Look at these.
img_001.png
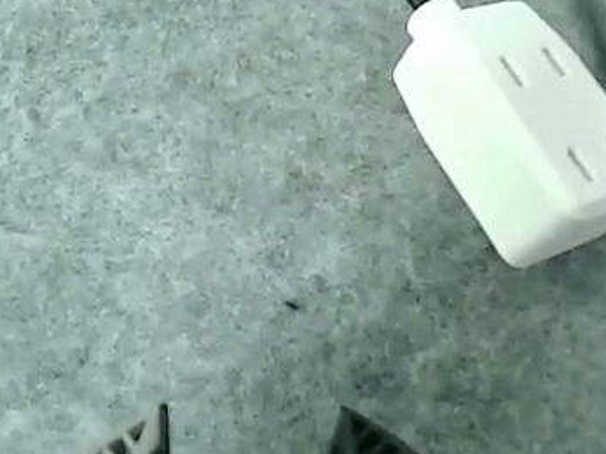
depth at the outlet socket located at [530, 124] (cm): 14.6
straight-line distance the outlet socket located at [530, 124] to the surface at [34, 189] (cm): 10.7
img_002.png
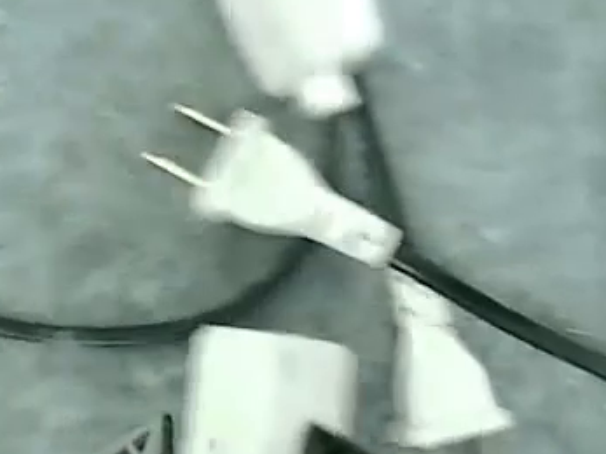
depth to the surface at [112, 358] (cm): 16.3
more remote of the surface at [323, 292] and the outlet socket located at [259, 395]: surface at [323, 292]
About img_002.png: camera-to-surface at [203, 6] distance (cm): 18.3
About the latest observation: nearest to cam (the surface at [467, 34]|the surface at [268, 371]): surface at [268, 371]
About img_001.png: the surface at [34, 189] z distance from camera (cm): 17.8
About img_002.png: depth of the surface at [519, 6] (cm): 20.8
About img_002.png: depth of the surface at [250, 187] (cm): 16.4
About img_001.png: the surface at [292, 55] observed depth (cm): 18.3
